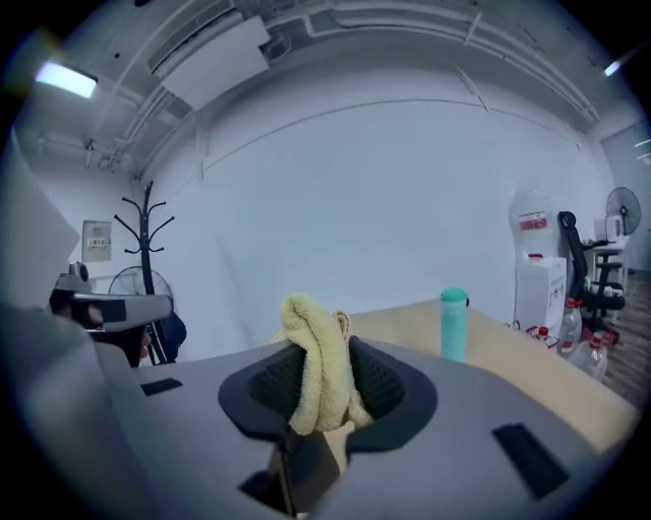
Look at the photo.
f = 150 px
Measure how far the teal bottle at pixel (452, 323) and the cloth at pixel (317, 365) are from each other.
Approx. 358mm
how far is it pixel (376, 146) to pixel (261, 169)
Approx. 801mm
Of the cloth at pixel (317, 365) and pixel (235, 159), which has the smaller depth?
The cloth at pixel (317, 365)
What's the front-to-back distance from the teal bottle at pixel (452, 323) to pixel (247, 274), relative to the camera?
Approx. 754mm
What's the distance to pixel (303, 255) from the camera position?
Approx. 947mm
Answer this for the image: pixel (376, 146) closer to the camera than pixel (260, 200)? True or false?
True
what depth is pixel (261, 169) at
Approx. 968mm
